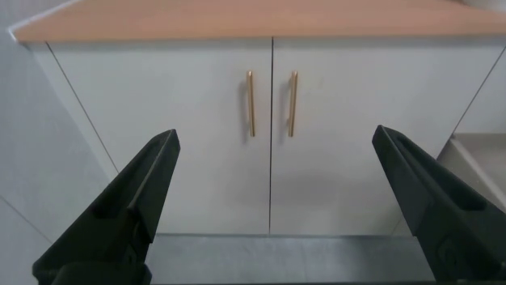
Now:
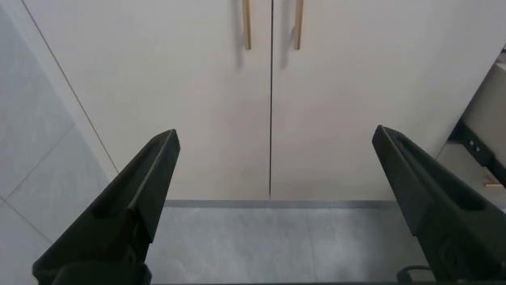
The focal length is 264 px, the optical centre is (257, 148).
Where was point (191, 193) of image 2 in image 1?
[203, 227]
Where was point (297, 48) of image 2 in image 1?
[290, 135]
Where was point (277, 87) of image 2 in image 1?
[276, 156]
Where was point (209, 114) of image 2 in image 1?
[220, 173]
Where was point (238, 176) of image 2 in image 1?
[243, 214]
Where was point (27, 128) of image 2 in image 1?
[78, 193]
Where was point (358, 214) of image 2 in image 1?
[347, 241]
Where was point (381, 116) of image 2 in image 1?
[361, 175]
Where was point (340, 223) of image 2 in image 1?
[331, 249]
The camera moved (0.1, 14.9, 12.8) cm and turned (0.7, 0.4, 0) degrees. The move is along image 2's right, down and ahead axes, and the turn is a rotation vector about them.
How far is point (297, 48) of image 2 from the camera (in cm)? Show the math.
In image 1: (290, 135)
Lens distortion: small
Without the rotation = (290, 135) rotated by (-0.7, -0.4, 0) degrees = (288, 138)
Shift in y = 138 − 48 = 90 px
Pixels from centre = 138 − 148 = -10 px
Depth = (focal length × move down − pixels from centre × move ahead) ÷ shift = (264 × 14.9 − (-10) × 12.8) ÷ 90 = (3933.6 − (-128)) ÷ 90 = 4061.6 ÷ 90 = 45.1 cm
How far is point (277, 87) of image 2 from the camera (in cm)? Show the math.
In image 1: (276, 156)
Lens distortion: small
Without the rotation = (276, 156) rotated by (-0.7, -0.4, 0) degrees = (274, 159)
Shift in y = 159 − 87 = 72 px
Pixels from centre = 159 − 148 = 11 px
Depth = (focal length × move down − pixels from centre × move ahead) ÷ shift = (264 × 14.9 − 11 × 12.8) ÷ 72 = (3933.6 − 140.8) ÷ 72 = 3792.8 ÷ 72 = 52.7 cm
